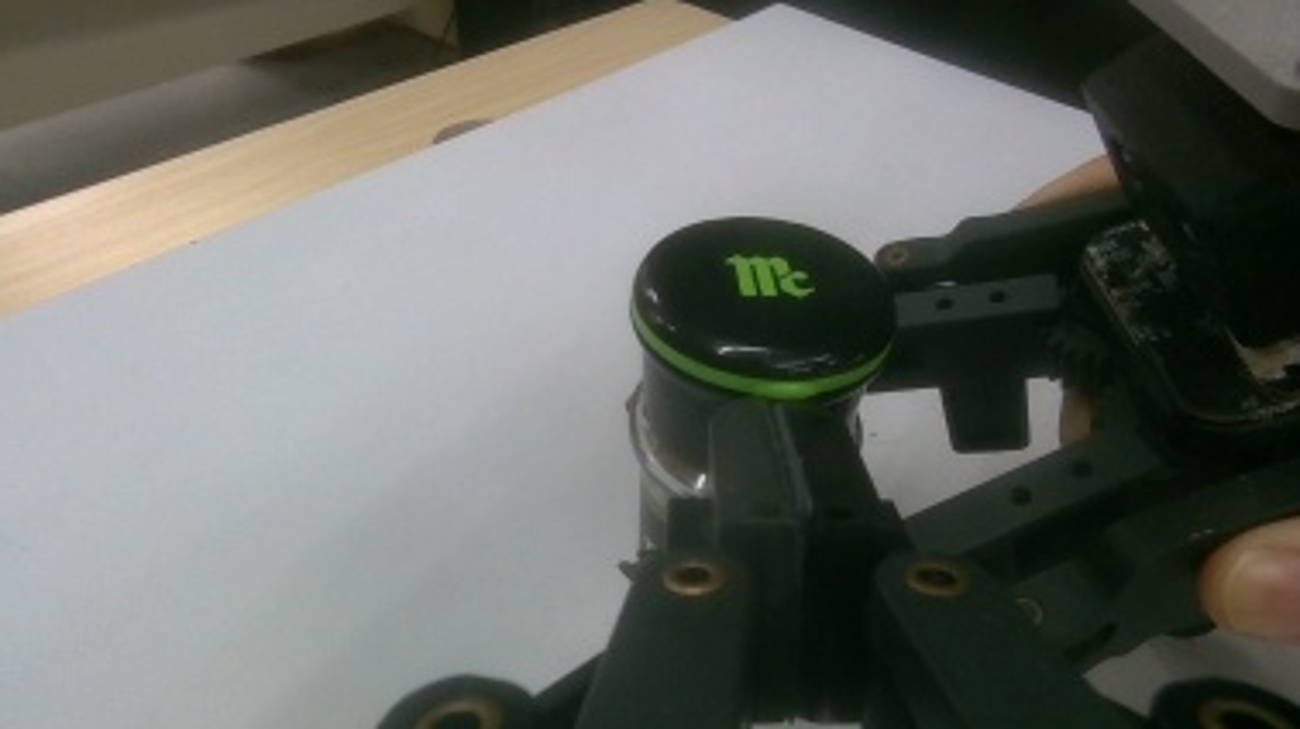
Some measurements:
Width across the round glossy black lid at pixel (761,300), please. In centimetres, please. 3.3 cm
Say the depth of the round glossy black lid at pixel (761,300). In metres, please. 0.094 m
